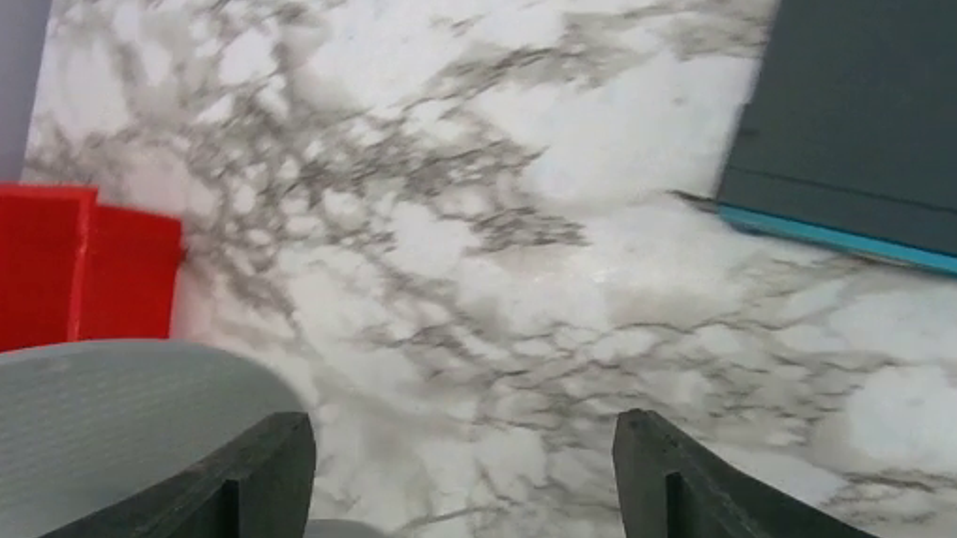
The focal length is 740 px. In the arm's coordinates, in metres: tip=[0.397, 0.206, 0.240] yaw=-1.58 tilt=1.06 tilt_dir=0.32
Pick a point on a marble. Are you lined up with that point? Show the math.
Marble: at (423, 106)
Where the gripper would land if lowered vertically: (722, 414)
Error right in the image ~ -0.163 m
Error up in the image ~ 0.181 m
Image right, in the arm's axes = (cos(yaw), sin(yaw)) = (cos(-1.58), sin(-1.58)) = (-0.009, -1.000)
Image up, in the arm's axes = (-sin(yaw), cos(yaw)) = (1.000, -0.009)
Move = error right * image right + error up * image up = -0.163 * (-0.009, -1.000) + 0.181 * (1.000, -0.009) = (0.182, 0.161) m
New position = tip + move = (0.397, 0.206) + (0.182, 0.161) = (0.579, 0.367) m
Length of the move = sqrt(0.182**2 + 0.161**2) = 0.243 m
Lined up (within 0.02 m)? 0.243 >= 0.02, so no
